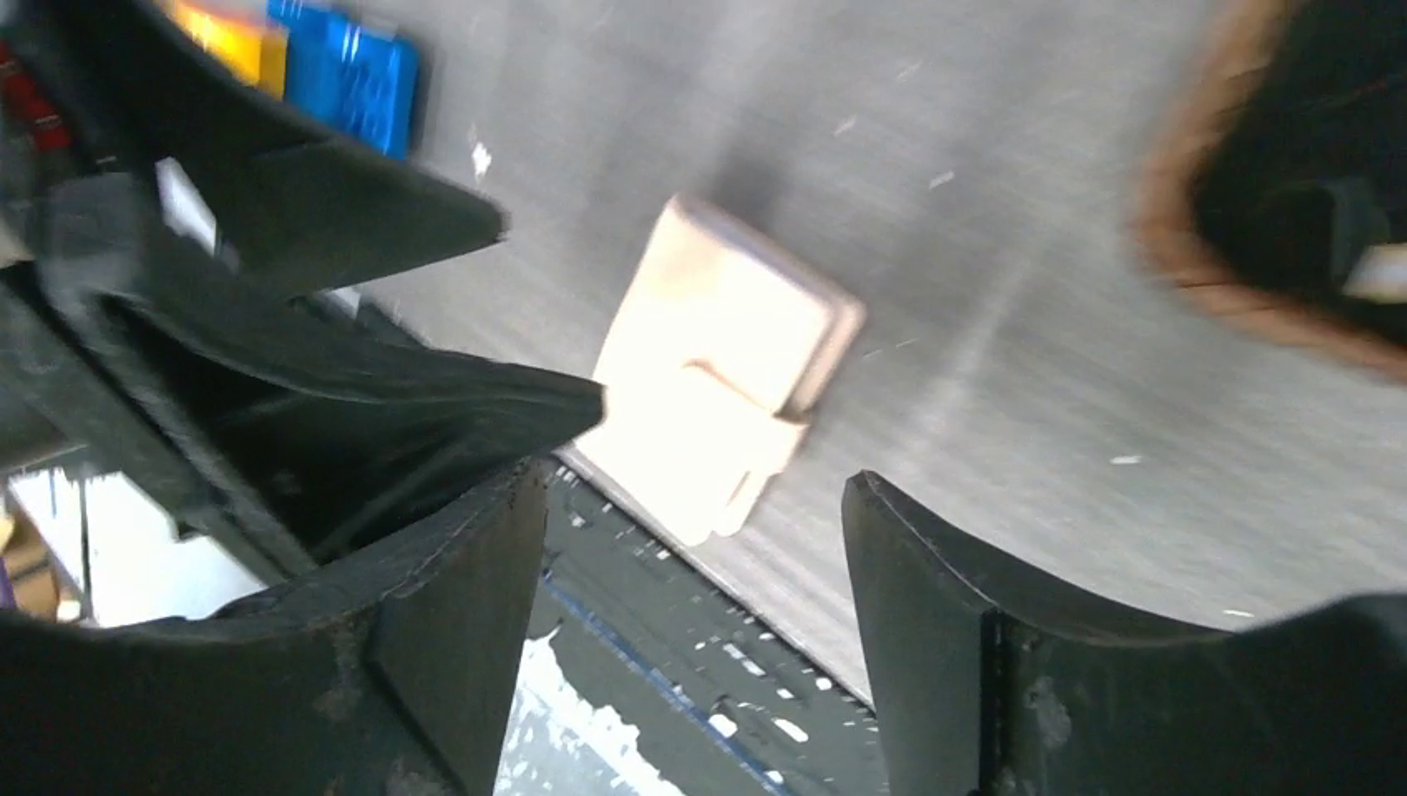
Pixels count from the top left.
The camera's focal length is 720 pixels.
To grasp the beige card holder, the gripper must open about 8.2cm.
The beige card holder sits 23.5cm from the camera.
